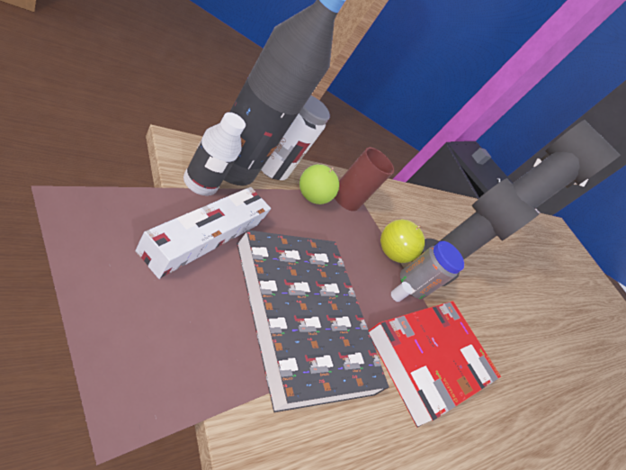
Looking at the spot at pixel column 220, row 319 and the jar at column 433, row 269, what sits nearer the lens is the spot at pixel column 220, row 319.
In the real scene, the spot at pixel column 389, row 371 and the box at column 200, row 231 are separated by 13.4 inches, point to point.
From where the picture was taken, the book at column 308, row 322 is about 21.2 inches away.
As far as I can tell, the mug at column 363, row 179 is 29.9 inches from the camera.
The box at column 200, row 231 lies at roughly 20.5 inches from the camera.
The distance from the camera to the spot at pixel column 361, row 289 is 27.1 inches.
